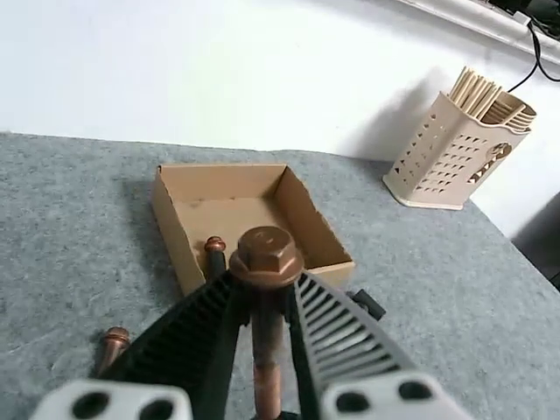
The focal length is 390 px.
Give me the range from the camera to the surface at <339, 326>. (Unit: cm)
9.6 cm
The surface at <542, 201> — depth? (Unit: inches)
38.9 in
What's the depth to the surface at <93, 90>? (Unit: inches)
16.2 in
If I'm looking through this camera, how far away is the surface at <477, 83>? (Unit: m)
0.517 m
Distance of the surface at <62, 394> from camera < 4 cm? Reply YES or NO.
NO
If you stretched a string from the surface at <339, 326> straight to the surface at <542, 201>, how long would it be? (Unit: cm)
109.9 cm
